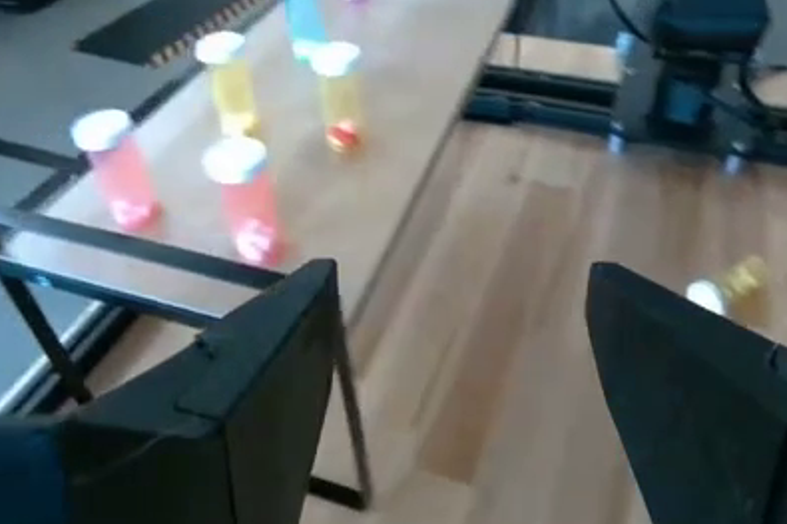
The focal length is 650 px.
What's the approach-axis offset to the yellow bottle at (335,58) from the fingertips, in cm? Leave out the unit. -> 26.3
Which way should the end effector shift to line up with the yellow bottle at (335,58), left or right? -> left
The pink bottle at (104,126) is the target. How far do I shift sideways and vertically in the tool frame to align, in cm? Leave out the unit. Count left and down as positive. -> (+16.4, +2.7)
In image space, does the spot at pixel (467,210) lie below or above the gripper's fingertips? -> above
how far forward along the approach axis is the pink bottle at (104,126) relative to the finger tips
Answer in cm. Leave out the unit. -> 20.8
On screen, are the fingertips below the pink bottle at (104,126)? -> yes
